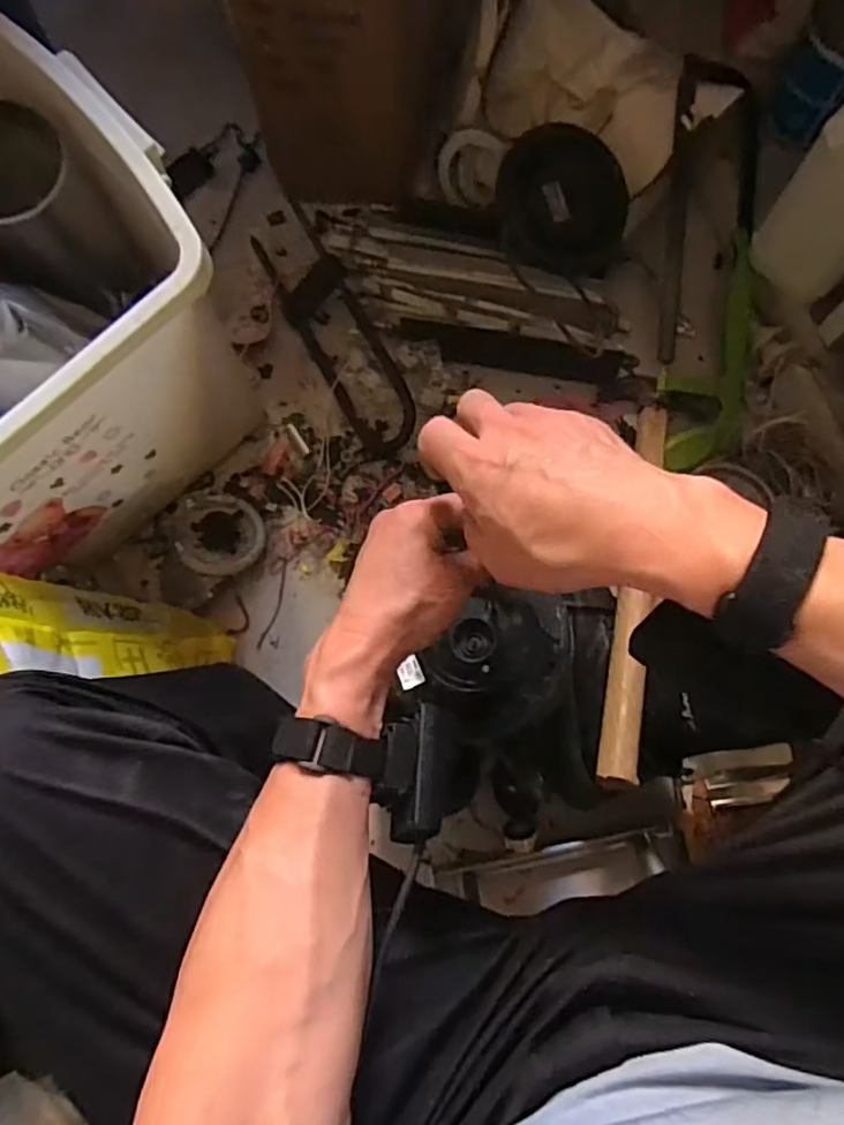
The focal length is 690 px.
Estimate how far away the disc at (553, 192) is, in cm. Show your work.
Opposite edges: (563, 123), (564, 278)
Real span ~ 16.6 cm
Span in the image = sqrt((564 - 563)**2 + (278 - 123)**2) = 155 px
Distance from the camera = focal length * real span / span in the image = 690 * 16.6 / 155 = 73.9 cm
